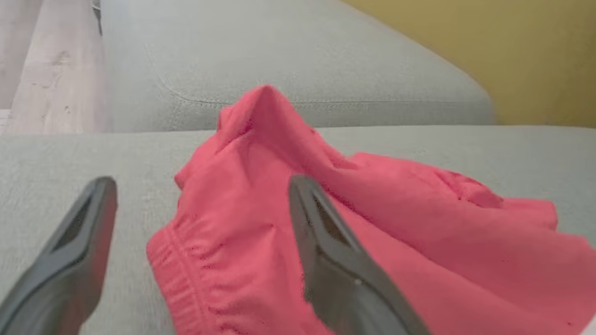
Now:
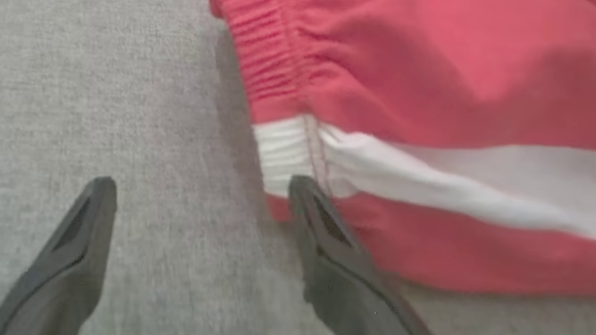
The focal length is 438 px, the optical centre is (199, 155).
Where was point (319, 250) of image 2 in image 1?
on the gripper
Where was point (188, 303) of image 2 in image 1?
out of view
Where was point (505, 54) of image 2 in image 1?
hidden
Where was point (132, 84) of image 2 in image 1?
[114, 326]
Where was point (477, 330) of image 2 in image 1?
out of view
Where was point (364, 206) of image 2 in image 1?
out of view
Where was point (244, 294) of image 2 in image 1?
out of view
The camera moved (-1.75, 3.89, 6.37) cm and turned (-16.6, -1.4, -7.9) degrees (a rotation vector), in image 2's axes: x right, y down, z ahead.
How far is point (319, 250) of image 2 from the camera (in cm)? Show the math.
In image 1: it moves with the camera, so can't triangulate
Estimated depth ≈ 8.3 cm
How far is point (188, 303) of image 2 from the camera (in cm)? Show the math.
In image 1: out of view, so can't triangulate
Estimated depth ≈ 11.3 cm
